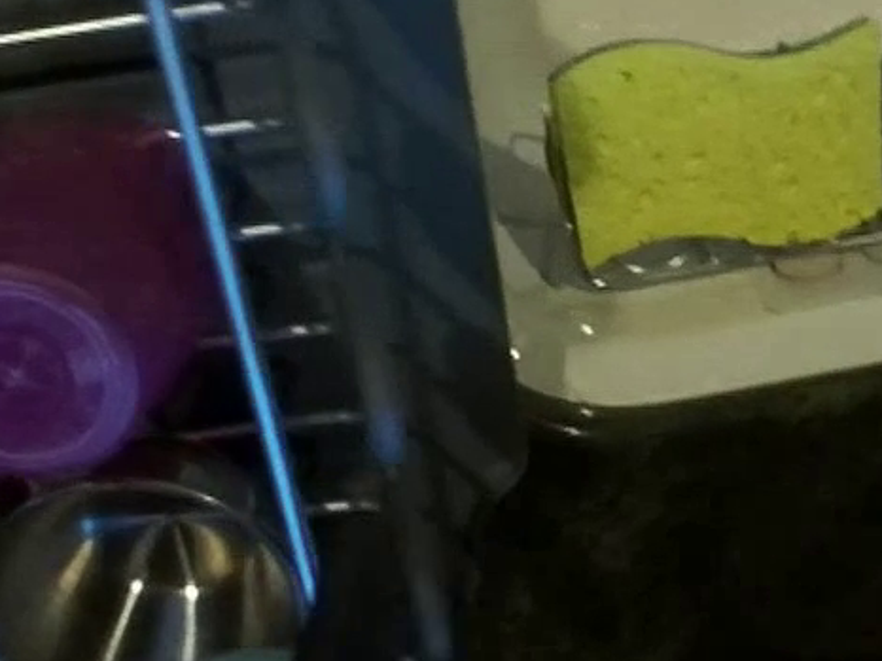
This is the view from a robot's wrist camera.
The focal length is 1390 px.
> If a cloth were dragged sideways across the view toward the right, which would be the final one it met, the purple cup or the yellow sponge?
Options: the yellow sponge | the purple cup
the yellow sponge
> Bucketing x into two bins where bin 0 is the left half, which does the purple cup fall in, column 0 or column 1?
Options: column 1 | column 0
column 0
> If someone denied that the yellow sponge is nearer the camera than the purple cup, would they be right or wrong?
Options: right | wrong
right
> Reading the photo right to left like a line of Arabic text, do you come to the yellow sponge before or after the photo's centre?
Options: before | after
before
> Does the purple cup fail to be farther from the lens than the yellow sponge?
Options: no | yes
yes
